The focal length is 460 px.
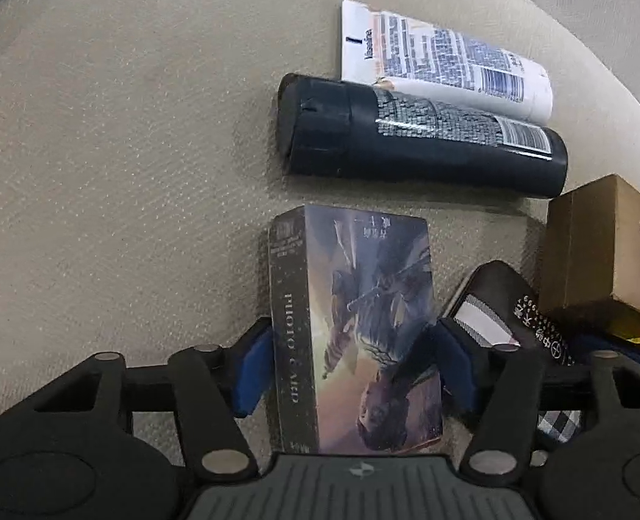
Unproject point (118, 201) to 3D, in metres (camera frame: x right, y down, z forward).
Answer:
(-0.071, -0.019, 0.148)

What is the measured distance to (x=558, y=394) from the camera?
85 millimetres

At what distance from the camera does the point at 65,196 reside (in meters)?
0.141

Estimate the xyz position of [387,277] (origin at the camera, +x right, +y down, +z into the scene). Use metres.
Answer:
(0.020, 0.005, 0.135)

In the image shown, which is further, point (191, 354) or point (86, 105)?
point (86, 105)

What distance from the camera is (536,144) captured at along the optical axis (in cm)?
18.1

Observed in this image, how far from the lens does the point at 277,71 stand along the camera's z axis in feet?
0.592

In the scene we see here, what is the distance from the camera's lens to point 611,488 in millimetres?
49

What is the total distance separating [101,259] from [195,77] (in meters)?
0.080

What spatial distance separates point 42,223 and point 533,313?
19.7 cm

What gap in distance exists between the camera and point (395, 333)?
13.3 cm

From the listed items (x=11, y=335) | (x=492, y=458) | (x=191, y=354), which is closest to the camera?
(x=492, y=458)

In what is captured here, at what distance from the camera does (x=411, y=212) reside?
0.187m

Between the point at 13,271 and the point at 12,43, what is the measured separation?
94 millimetres

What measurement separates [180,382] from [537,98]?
0.650 ft

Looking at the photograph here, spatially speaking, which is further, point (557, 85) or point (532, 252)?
point (557, 85)

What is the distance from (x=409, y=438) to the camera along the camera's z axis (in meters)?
0.130

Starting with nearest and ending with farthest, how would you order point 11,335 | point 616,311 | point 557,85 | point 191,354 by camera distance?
point 191,354, point 11,335, point 616,311, point 557,85

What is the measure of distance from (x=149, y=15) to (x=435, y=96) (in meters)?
0.132

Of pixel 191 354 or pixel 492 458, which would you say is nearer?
pixel 492 458

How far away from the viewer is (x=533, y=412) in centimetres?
7.2

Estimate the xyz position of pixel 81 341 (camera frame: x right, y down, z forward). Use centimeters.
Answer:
(-8.0, 2.8, 13.5)

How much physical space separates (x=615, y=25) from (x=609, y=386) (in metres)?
0.353
